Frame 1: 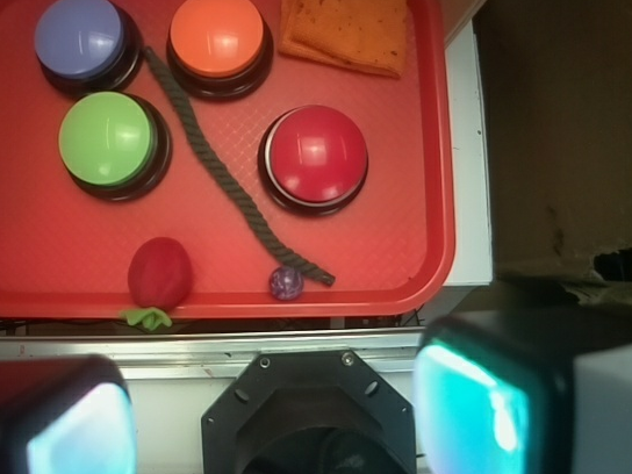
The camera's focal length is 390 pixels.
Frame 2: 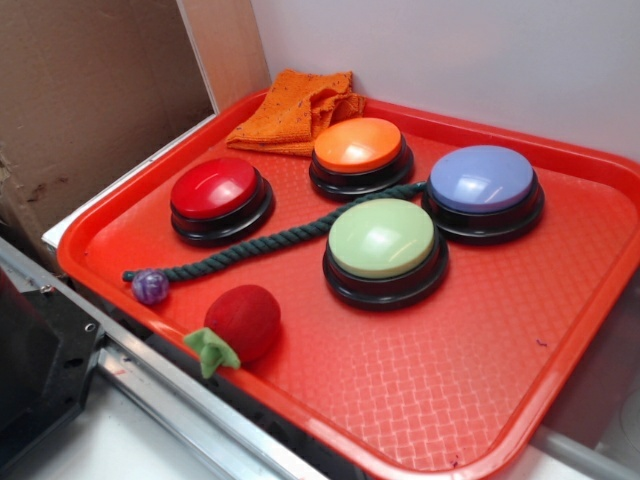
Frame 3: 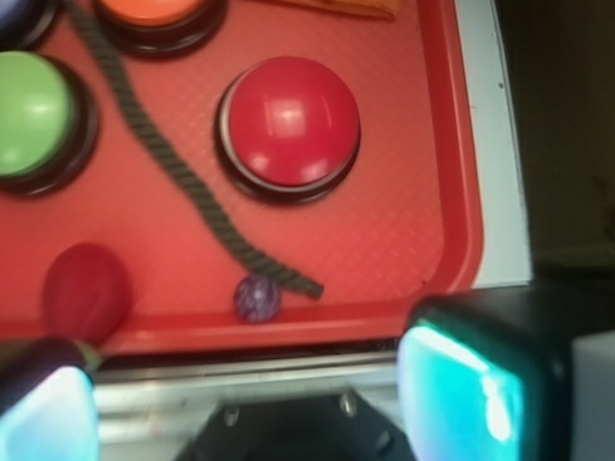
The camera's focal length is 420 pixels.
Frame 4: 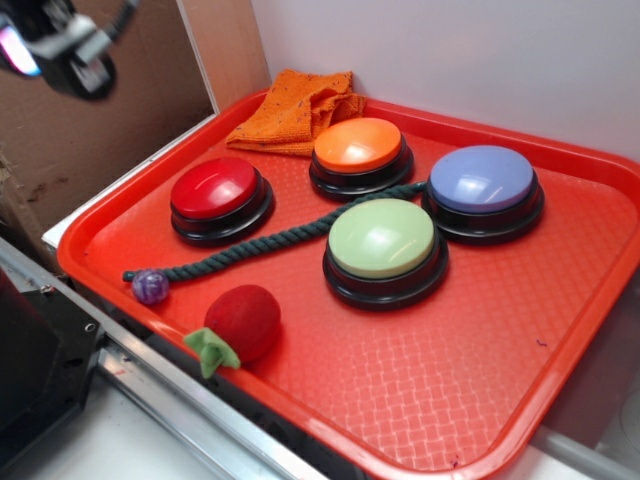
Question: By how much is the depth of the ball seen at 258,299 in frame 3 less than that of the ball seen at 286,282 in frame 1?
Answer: 5.9 cm.

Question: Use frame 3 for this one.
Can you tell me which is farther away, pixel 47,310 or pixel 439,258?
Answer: Pixel 439,258.

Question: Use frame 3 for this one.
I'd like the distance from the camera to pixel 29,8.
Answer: 21.5 cm.

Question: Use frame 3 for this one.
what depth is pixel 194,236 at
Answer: 23.8 cm.

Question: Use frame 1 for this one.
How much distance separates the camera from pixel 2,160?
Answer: 28.1 cm.

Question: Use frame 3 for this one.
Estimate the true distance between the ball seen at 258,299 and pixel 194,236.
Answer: 5.4 cm.

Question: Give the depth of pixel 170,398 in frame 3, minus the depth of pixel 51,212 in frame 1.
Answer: -6.2 cm.

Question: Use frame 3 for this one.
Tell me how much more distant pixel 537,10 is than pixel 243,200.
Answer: 3.7 cm.

